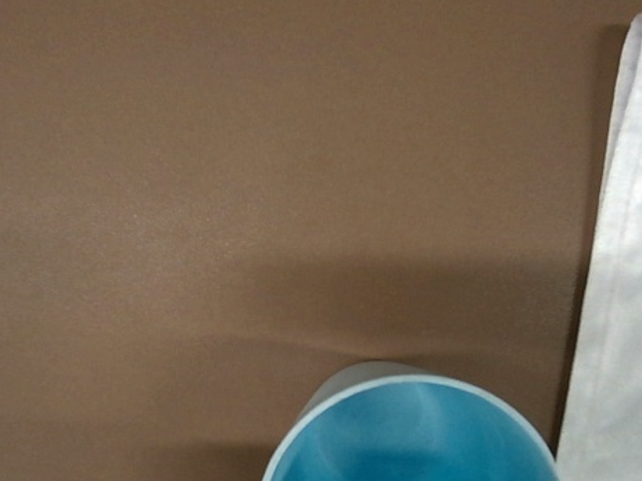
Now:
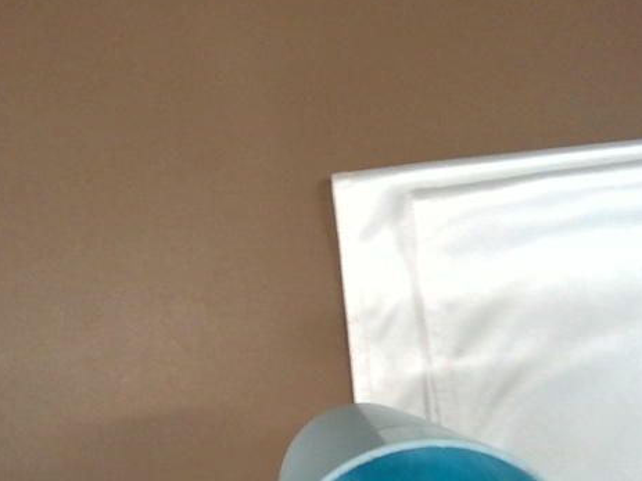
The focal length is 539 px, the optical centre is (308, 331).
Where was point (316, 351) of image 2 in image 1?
[530, 294]
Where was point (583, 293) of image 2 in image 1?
out of view
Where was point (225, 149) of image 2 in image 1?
out of view
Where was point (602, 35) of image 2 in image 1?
out of view
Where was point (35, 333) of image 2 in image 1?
[110, 175]
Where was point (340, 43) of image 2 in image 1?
out of view
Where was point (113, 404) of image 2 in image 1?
[208, 307]
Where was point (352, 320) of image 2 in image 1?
[598, 260]
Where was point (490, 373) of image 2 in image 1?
out of view
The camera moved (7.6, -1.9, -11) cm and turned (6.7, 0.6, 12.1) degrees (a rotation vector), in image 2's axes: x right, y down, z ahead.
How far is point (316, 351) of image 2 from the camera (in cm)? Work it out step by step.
Match in image 1: (530, 294)
Lens distortion: small
Corrected for the turn = (530, 294) rotated by (-6.7, -0.6, -12.1) degrees = (516, 312)
Disparity in x = 516 - 316 = 200 px
Pixels from centre = 516 - 308 = 208 px
Depth = (focal length × move right - pixels from centre × move ahead) / disparity = (539 × 7.6 - 208 × (-11)) / 200 = (4096.4 - (-2288)) / 200 = 6384.4 / 200 = 31.9 cm
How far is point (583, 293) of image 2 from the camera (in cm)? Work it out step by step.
Match in image 1: out of view, so can't triangulate
Estimated depth ≈ 31.7 cm
